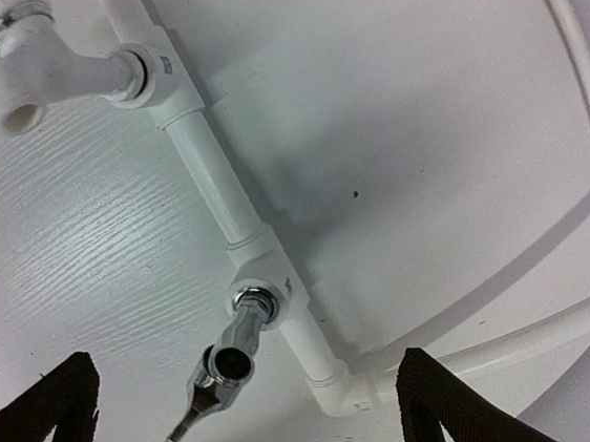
If the white faucet at (25,65) were knocked straight sideways toward the closer of the photo's left and right edges, which edge would it head for, left or right? Answer: left
Does nudging the silver faucet at (235,354) on its left side, as the camera sees it, move it closer or farther, relative to the white faucet at (25,65)? Answer: farther
If pixels are streamed from the bottom row upward, does the white faucet at (25,65) arrive before the silver faucet at (235,354)? Answer: no
Suppose a lens blur is added that grows stronger with distance from the camera. Which of the white faucet at (25,65) or the silver faucet at (235,354) would be less blurred? Answer: the white faucet
